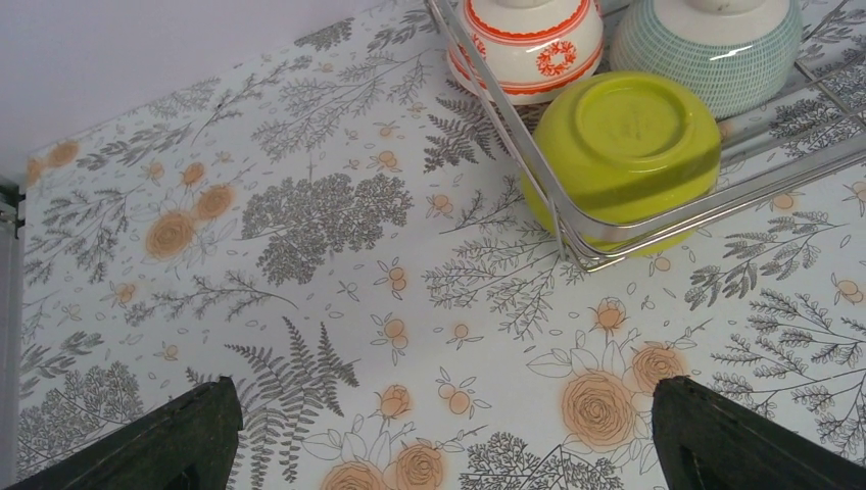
Operator: Along the line the hand is pointing, how far ahead of the fingertips does the yellow-green bowl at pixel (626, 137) lie, in millimetres?
Robot: about 158 mm
Operator: Measure the sideways offset of the yellow-green bowl from the jaws. In millimetres, please.
Robot: right: 95 mm
